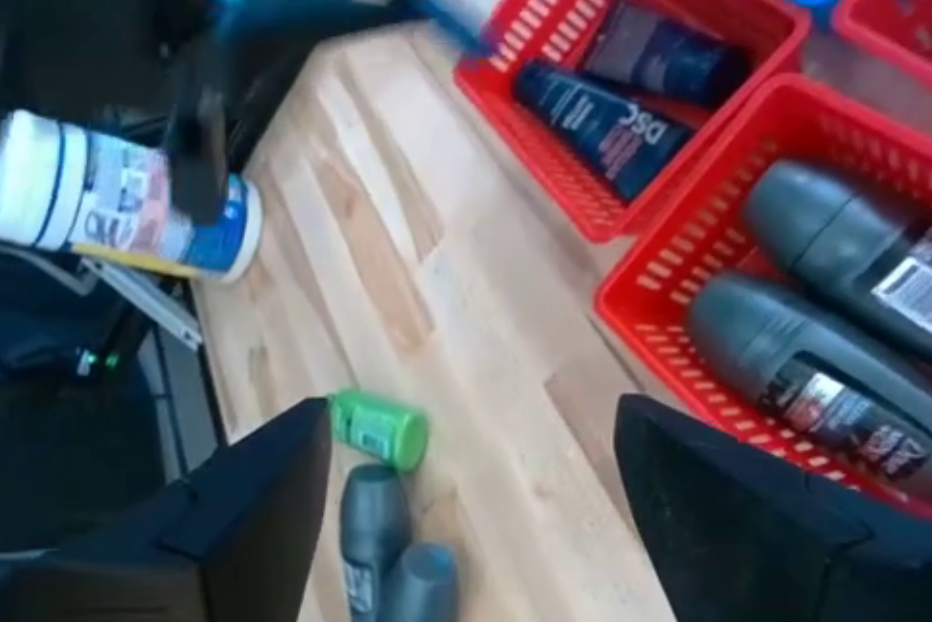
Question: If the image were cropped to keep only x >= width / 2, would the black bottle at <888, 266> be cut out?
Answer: No.

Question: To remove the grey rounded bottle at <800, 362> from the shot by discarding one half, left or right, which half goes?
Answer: Right.

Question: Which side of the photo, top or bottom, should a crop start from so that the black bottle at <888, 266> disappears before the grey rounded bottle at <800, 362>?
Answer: Top.

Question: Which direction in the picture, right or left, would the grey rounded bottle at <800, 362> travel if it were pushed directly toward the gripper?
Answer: Left.

